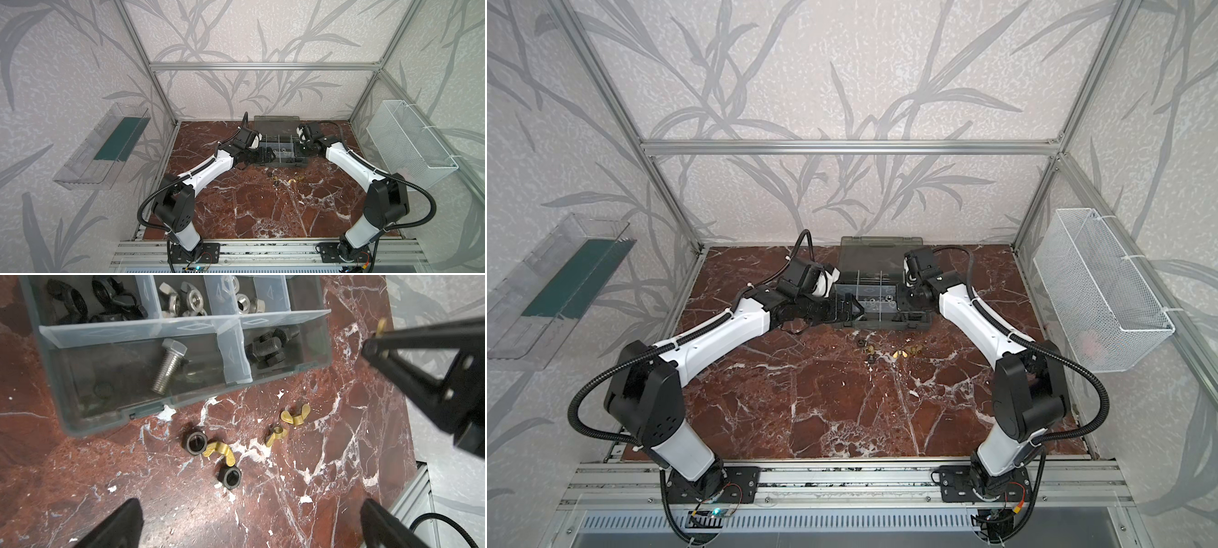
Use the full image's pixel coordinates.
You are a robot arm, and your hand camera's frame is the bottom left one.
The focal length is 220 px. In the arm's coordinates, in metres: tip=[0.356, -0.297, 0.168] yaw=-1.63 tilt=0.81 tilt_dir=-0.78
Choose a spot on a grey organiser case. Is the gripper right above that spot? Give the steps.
Grey organiser case: at (97, 414)
Where the gripper would land: (165, 456)
Gap right in the picture ≈ -0.059 m
Gap up in the picture ≈ 0.042 m
Picture right, in the arm's axes = (cos(yaw), sin(yaw)) = (cos(-1.63), sin(-1.63)) = (-0.059, -0.998)
Picture up, in the arm's axes = (-sin(yaw), cos(yaw)) = (0.998, -0.059)
Move = gap right * picture right + gap up * picture up = -0.059 * (-0.059, -0.998) + 0.042 * (0.998, -0.059) = (0.045, 0.056) m
New position = tip + move = (0.356, -0.297) + (0.045, 0.056) = (0.401, -0.241) m
Distance to move = sqrt(0.045^2 + 0.056^2) = 0.072 m
Lined up (within 0.02 m)? 0.072 >= 0.02, so no
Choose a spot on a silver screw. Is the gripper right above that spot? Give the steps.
Silver screw: at (168, 370)
Where the gripper would land: (165, 456)
Gap right in the picture ≈ -0.004 m
Gap up in the picture ≈ 0.081 m
Picture right, in the arm's axes = (cos(yaw), sin(yaw)) = (cos(-1.63), sin(-1.63)) = (-0.059, -0.998)
Picture up, in the arm's axes = (-sin(yaw), cos(yaw)) = (0.998, -0.059)
Move = gap right * picture right + gap up * picture up = -0.004 * (-0.059, -0.998) + 0.081 * (0.998, -0.059) = (0.081, -0.001) m
New position = tip + move = (0.356, -0.297) + (0.081, -0.001) = (0.437, -0.298) m
Distance to move = sqrt(0.081^2 + (-0.001)^2) = 0.081 m
Lined up (within 0.02 m)? 0.081 >= 0.02, so no
